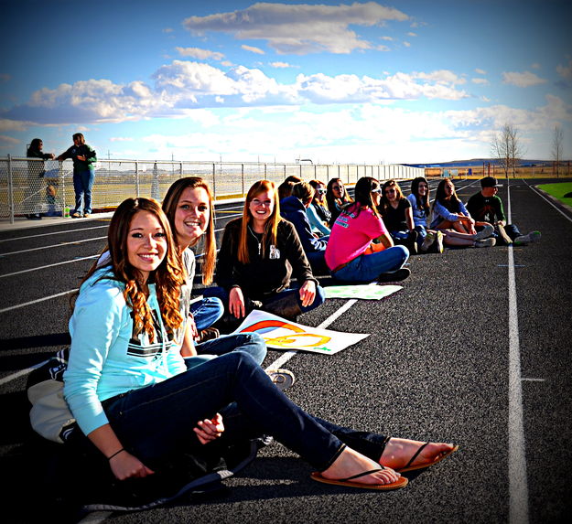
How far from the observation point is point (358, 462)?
326 cm

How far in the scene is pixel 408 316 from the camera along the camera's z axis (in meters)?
7.31

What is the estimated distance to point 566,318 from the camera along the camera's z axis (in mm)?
7121

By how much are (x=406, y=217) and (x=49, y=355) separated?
7.94m

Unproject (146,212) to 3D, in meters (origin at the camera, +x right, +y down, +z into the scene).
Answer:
(-0.69, -0.25, 3.24)

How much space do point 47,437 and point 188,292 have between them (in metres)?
1.06

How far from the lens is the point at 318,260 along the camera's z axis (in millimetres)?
9906

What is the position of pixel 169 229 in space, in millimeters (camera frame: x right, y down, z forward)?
(-600, -165, 3354)

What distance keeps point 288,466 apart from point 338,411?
85cm

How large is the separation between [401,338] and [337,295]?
2.27 metres

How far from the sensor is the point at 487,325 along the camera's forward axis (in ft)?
22.7

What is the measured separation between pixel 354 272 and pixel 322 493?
6.18 m

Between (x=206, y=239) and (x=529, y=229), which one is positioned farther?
(x=529, y=229)

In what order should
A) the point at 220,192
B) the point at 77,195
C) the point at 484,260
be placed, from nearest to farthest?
the point at 484,260 < the point at 77,195 < the point at 220,192

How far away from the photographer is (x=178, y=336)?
11.4 ft

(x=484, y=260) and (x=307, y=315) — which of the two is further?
(x=484, y=260)

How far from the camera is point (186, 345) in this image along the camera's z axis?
3939 millimetres

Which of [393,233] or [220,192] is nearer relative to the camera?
[393,233]

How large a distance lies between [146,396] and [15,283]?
25.3ft

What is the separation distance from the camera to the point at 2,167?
18.7 m

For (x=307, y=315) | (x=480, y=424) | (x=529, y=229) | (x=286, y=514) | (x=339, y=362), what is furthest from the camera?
(x=529, y=229)

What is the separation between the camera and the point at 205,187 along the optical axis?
191 inches

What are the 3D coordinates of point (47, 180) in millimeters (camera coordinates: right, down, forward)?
(-7664, -2614, 20859)
